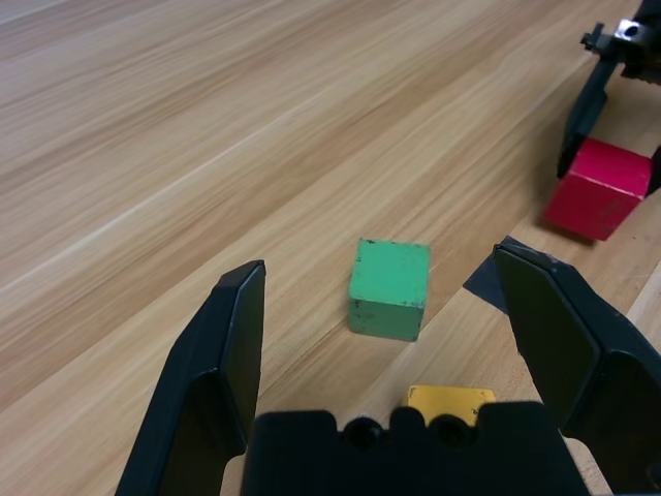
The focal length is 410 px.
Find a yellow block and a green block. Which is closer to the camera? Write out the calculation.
Yellow block: at (449, 397), depth ≈ 18.3 cm
Green block: at (389, 288), depth ≈ 21.2 cm
Depths: 18.3 < 21.2
Closer: yellow block
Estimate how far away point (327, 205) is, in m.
0.303
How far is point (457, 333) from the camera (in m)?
0.239
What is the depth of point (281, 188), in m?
0.315
